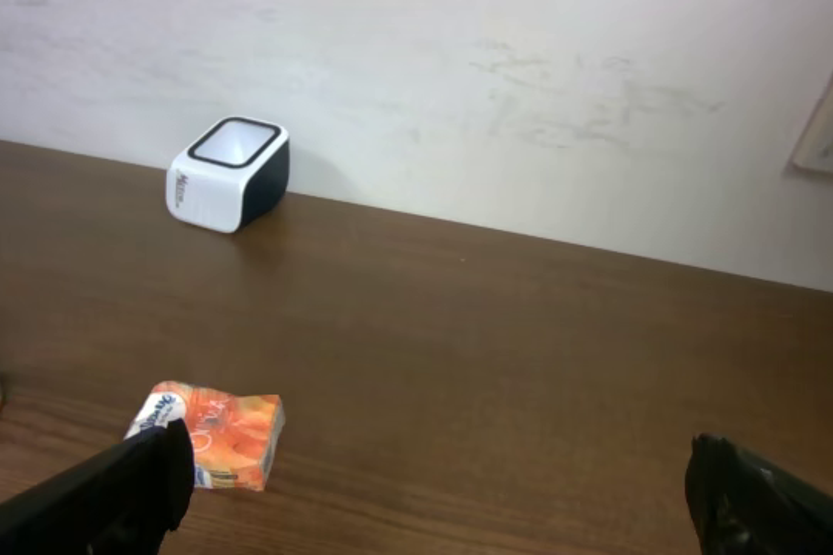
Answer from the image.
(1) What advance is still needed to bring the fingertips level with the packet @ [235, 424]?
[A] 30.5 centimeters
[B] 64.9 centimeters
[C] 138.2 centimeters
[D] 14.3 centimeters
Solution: [D]
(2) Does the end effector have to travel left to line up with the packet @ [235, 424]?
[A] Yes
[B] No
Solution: [A]
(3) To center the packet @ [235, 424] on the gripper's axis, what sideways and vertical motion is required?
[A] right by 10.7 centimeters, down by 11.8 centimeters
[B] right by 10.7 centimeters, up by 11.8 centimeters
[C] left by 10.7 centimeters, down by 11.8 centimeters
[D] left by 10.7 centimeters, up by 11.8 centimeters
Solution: [C]
